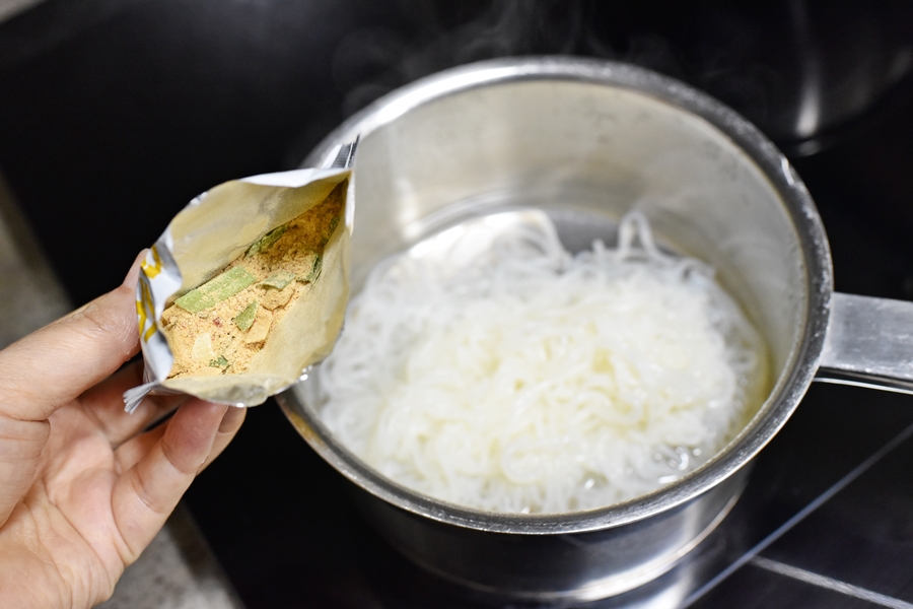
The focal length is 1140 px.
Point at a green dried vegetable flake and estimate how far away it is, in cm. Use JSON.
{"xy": [216, 289], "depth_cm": 28.7}
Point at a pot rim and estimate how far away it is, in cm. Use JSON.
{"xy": [780, 389], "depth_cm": 31.2}
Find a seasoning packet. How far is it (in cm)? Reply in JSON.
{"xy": [248, 285], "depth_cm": 29.0}
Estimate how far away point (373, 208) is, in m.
0.413
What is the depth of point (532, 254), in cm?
42.5
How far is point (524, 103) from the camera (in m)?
0.405
